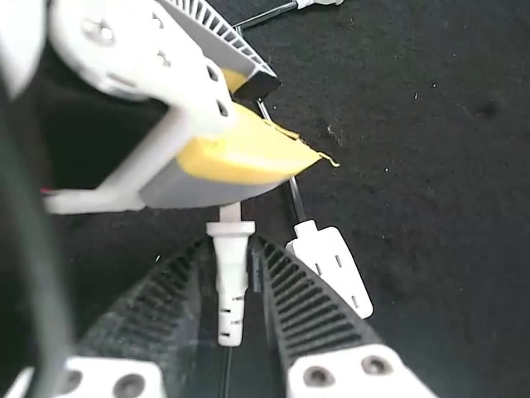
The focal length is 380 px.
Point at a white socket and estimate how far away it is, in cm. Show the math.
Position in the image: (331, 266)
Opposite edges: (297, 225), (365, 288)
Size in pixels = sqrt((365 - 297)**2 + (288 - 225)**2) = 93 px
Physical size ~ 4.7 cm
Distance from the camera = focal length * physical size / size in pixels = 380 * 4.7 / 93 = 19.2 cm
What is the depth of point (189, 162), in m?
0.083
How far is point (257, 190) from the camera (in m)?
0.108
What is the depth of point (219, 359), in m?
0.183
